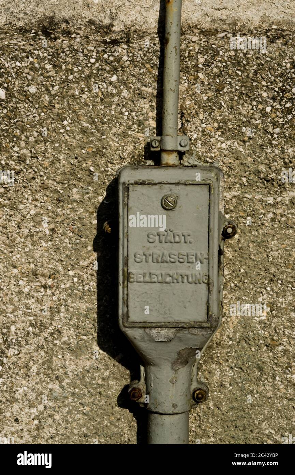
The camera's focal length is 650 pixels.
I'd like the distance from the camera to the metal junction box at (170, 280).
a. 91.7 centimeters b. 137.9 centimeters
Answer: a
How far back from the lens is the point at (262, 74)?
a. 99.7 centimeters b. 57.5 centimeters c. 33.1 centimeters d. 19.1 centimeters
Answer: a
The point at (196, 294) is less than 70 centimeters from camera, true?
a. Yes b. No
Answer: b
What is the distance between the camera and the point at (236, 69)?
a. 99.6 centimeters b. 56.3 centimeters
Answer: a
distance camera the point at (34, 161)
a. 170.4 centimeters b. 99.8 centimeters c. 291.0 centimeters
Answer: b
